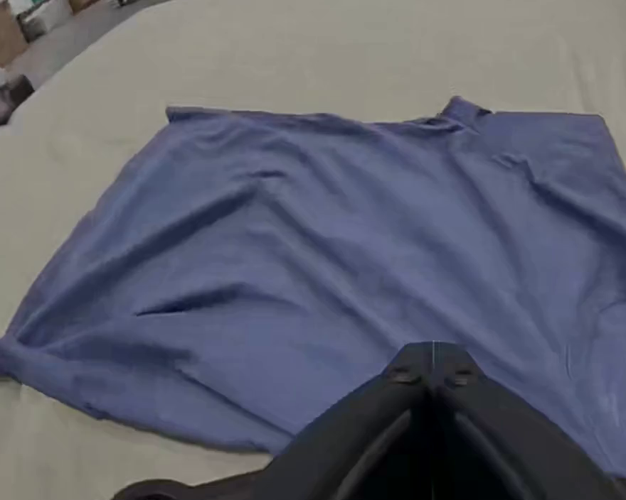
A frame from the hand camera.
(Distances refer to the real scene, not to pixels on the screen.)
Pixel (618, 469) from pixel (619, 464), distance? Roughly is fine. -> 4 mm
pixel (348, 28) further from lens than pixel (556, 243) -> Yes
Let me know whether pixel (548, 67) is farther from the camera than 300 mm. -> Yes
From the camera, how far is pixel (619, 464)? Roughly is fine. -> 189 mm
